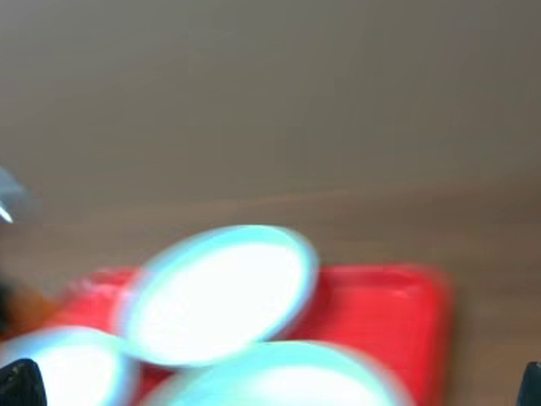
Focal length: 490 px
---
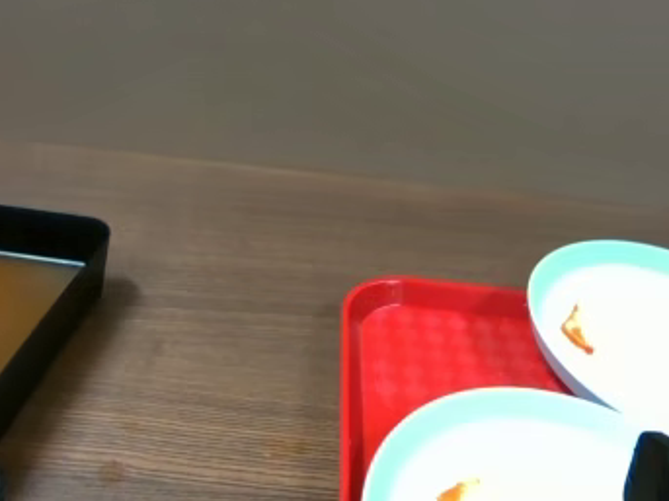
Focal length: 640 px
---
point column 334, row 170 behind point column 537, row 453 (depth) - 29.2 centimeters
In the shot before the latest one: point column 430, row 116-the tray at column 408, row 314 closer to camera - The tray at column 408, row 314
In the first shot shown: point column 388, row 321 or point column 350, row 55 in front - Point column 388, row 321
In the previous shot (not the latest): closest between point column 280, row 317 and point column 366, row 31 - Point column 280, row 317
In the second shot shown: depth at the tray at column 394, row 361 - 38.0 centimeters
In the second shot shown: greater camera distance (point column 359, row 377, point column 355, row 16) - Point column 355, row 16
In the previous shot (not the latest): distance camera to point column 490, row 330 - 34.2 centimeters
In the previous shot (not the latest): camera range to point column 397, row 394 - 31.8 centimeters
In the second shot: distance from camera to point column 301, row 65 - 56.5 centimeters
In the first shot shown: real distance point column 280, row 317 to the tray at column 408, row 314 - 10.7 centimeters
